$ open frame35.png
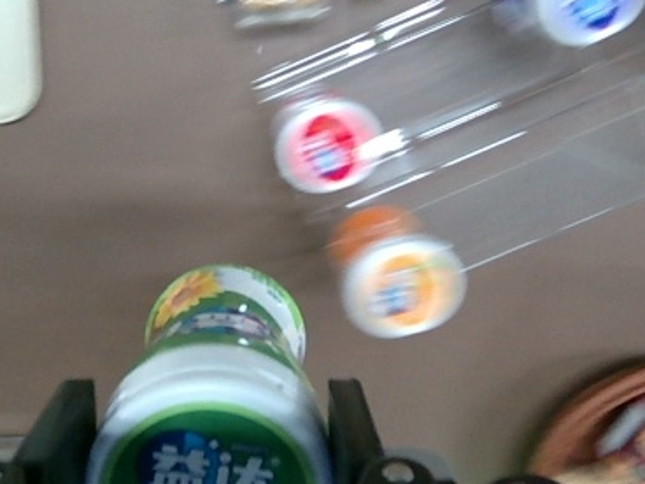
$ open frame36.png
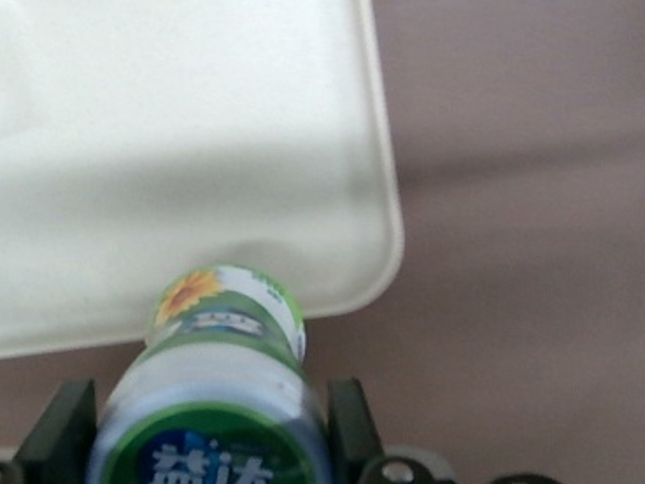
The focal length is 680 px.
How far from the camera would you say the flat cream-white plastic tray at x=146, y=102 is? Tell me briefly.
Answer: Depth: 290 mm.
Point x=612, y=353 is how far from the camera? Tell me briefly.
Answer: Roughly 331 mm.
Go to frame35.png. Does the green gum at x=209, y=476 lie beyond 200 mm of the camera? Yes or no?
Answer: no
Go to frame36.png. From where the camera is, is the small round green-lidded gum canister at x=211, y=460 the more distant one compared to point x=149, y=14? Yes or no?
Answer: no
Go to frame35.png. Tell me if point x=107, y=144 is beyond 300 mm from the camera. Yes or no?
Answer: yes
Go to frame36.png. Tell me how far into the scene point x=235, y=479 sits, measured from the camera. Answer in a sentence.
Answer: It's roughly 141 mm from the lens.
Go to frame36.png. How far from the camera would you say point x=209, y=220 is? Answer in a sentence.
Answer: It's 306 mm away.
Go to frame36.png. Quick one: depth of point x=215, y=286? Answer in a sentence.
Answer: I'd estimate 203 mm.
